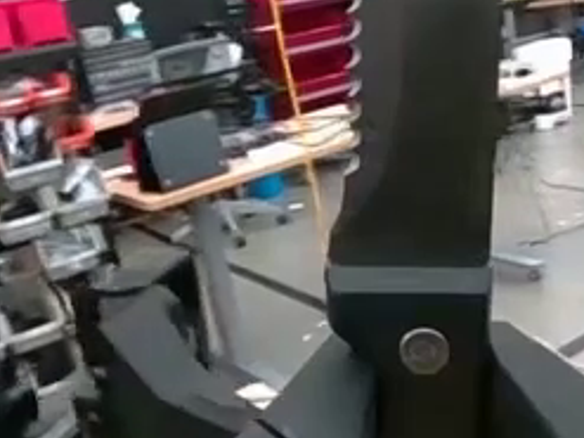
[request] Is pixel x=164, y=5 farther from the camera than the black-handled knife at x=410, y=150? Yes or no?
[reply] yes
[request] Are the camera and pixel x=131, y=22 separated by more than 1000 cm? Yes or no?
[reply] no
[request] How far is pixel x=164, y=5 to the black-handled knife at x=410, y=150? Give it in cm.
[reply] about 527 cm
